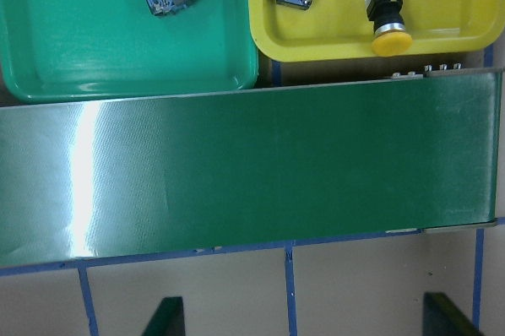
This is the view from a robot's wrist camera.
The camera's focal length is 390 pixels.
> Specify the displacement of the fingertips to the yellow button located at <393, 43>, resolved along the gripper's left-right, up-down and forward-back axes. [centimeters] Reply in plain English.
Approximately 10.3 centimetres to the right, 14.6 centimetres up and 23.2 centimetres forward.
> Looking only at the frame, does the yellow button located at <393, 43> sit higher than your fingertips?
Yes.
